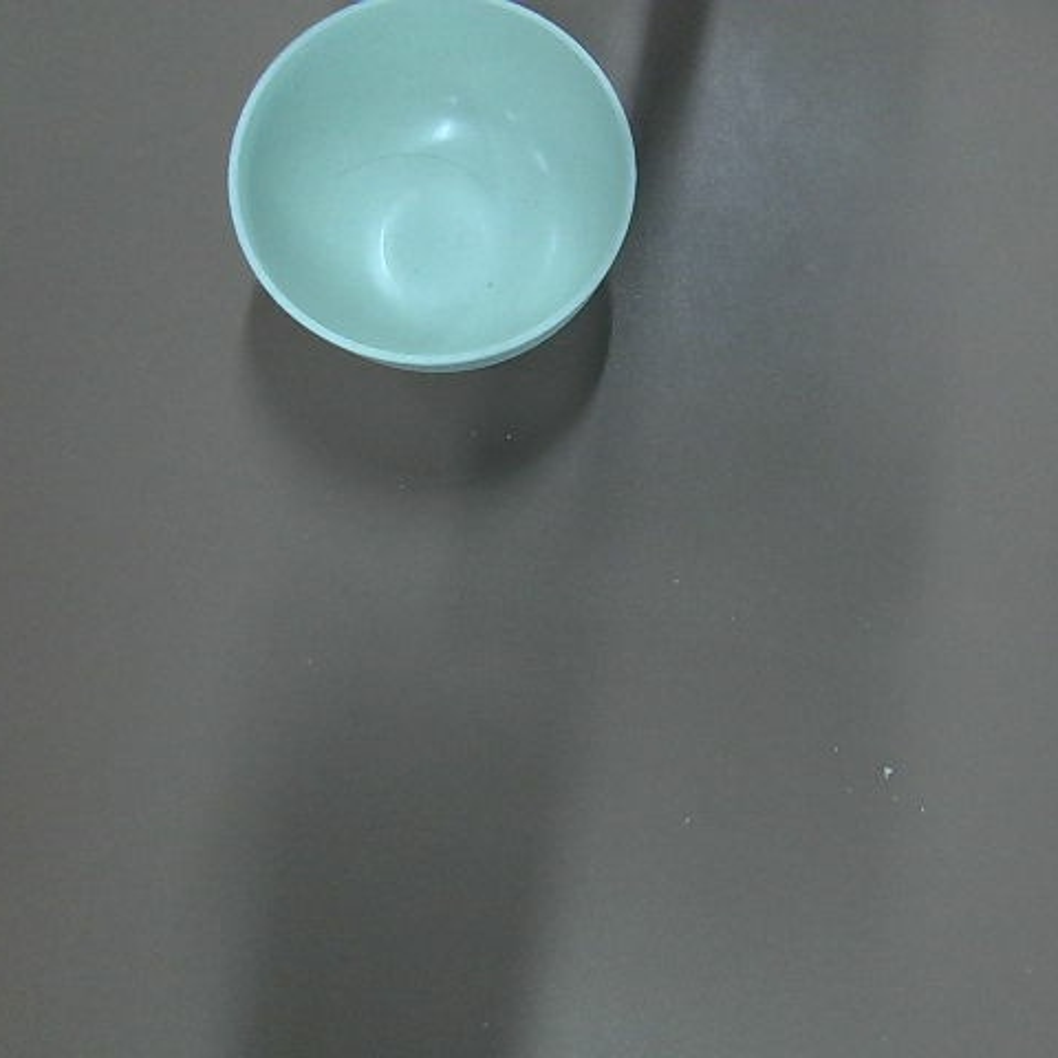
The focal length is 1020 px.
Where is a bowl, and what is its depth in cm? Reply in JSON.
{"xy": [435, 175], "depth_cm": 39.2}
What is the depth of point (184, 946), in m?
0.345
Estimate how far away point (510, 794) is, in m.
0.357
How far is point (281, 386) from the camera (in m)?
0.382
